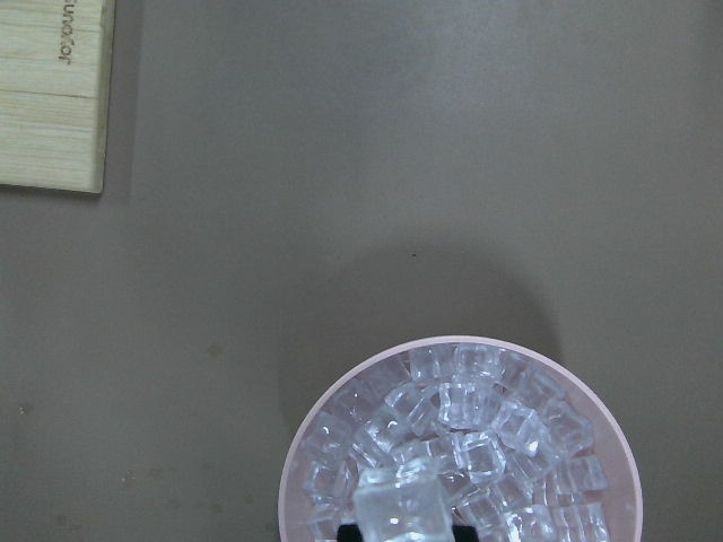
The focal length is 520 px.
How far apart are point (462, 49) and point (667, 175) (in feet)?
0.546

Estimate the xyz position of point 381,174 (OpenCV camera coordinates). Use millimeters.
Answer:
(13, -67, 370)

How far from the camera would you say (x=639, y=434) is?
374 millimetres

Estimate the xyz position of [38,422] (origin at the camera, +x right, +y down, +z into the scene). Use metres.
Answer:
(-0.246, 0.117, 0.395)

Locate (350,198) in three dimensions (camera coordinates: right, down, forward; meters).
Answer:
(-0.009, -0.051, 0.372)

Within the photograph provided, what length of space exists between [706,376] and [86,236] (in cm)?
45.8

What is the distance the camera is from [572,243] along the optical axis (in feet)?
1.205

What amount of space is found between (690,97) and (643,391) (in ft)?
0.679

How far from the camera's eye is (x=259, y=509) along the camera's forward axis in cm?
39.2

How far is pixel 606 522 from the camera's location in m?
0.306

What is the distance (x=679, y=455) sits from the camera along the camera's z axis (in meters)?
0.374

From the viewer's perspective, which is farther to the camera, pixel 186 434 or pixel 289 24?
pixel 186 434

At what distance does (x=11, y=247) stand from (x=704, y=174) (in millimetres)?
499

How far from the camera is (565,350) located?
37.3 centimetres

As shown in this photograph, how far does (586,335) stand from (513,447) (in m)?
0.108

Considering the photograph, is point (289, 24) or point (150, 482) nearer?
point (289, 24)

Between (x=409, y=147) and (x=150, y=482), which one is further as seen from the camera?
(x=150, y=482)

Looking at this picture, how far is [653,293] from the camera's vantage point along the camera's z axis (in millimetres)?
367

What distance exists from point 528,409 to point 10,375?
373 mm

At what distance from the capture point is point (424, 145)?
0.367 metres

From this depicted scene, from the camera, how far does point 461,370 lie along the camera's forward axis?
0.291m
